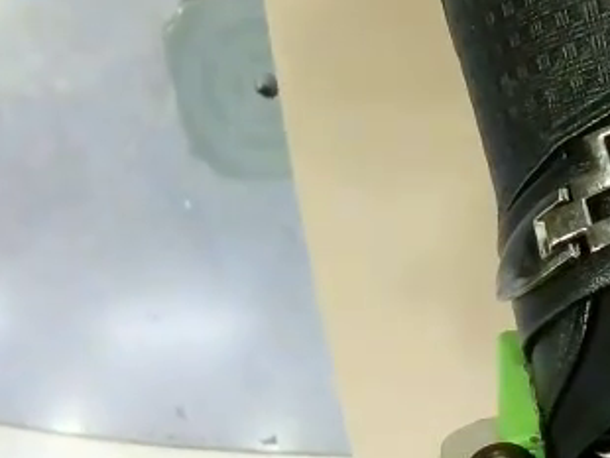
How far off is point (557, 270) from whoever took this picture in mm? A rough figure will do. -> 106
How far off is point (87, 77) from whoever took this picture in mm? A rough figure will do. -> 1454
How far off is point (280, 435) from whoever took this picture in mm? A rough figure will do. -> 1804
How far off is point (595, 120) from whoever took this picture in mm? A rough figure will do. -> 101
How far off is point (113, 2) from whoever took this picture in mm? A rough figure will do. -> 1357
